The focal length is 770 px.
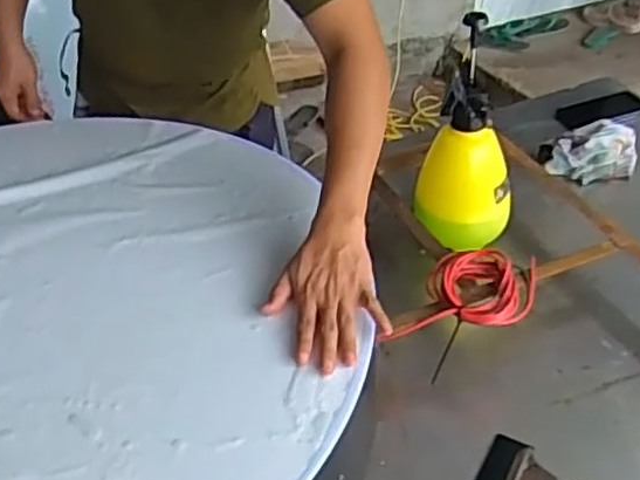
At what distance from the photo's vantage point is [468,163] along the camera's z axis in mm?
1102

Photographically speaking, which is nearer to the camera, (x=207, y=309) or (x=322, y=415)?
(x=322, y=415)

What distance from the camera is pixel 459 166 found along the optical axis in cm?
110.6

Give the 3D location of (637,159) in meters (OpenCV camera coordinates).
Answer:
(0.560, -0.141, 1.369)

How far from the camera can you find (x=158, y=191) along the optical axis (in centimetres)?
108.0

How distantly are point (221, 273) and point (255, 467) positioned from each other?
277 millimetres

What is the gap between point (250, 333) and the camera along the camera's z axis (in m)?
0.845

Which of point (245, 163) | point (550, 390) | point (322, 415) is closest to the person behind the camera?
point (322, 415)

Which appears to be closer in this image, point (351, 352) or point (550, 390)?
point (351, 352)

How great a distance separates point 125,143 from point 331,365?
22.57 inches

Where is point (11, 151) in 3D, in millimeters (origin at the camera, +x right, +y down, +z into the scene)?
(-471, -135, 1182)

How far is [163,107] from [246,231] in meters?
0.432

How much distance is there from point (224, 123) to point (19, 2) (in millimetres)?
380

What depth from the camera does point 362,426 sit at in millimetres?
938

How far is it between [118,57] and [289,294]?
2.046 feet

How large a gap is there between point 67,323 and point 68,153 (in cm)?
37.6

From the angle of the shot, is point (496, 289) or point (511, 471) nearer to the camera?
point (511, 471)

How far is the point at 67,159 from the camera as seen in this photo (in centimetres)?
116.3

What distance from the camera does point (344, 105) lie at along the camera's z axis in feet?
3.116

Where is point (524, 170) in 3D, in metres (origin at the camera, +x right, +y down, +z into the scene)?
(0.333, -0.113, 1.262)

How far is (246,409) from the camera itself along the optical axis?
0.765 m

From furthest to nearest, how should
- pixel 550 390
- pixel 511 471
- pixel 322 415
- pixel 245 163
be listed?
pixel 245 163
pixel 550 390
pixel 511 471
pixel 322 415

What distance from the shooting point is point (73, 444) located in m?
0.744
